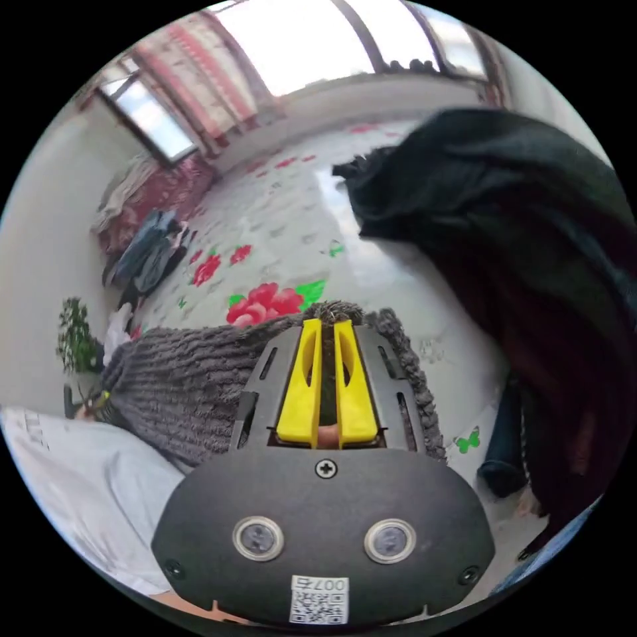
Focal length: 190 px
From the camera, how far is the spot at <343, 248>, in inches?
16.2 inches.

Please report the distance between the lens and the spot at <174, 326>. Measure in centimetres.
Depth: 56.5 centimetres.

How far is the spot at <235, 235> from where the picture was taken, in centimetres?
Looks like 65.4 centimetres.

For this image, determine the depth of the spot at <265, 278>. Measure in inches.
That's 18.3 inches.

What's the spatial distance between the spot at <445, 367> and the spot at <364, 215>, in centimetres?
The distance is about 38.0 centimetres.

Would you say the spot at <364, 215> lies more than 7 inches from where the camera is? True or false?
true

